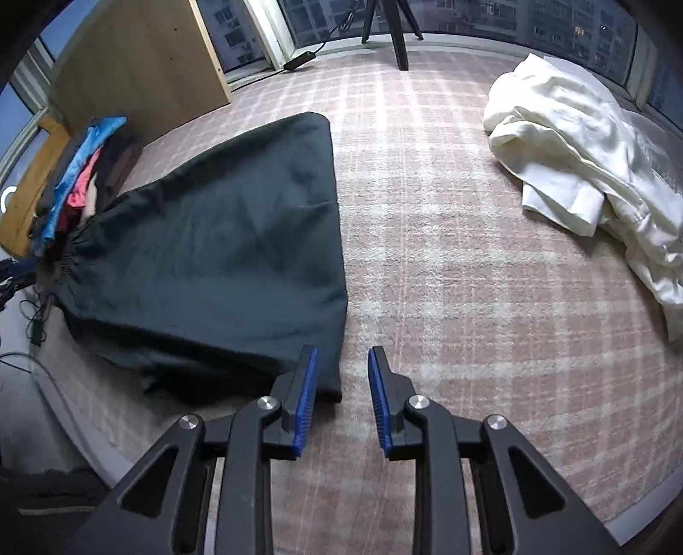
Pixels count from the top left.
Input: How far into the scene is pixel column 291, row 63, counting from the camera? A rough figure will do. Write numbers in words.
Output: thirty-five centimetres
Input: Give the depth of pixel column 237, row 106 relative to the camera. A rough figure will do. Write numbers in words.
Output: thirty-six centimetres
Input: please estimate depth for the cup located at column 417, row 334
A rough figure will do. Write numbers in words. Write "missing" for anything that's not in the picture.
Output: missing
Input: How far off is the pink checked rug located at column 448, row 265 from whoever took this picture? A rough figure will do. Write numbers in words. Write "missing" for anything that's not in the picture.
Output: seventeen centimetres
